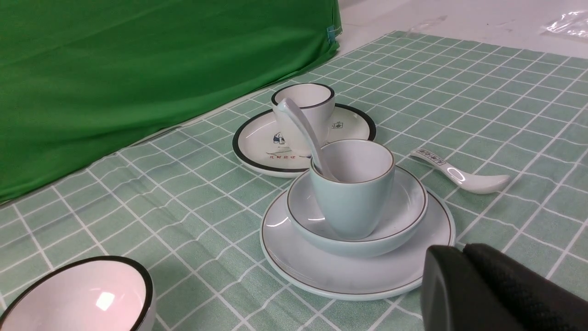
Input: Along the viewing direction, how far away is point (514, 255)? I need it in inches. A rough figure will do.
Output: Point (514, 255) sits about 14in away.
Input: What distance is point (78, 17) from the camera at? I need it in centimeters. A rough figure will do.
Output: 54cm from the camera.
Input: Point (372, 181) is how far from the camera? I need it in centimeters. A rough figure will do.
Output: About 33cm from the camera.
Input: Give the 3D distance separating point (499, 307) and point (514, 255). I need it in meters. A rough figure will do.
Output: Roughly 0.32m in a straight line.
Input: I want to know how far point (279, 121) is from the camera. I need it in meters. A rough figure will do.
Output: 0.51m.
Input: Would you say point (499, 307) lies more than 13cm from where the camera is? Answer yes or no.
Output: no
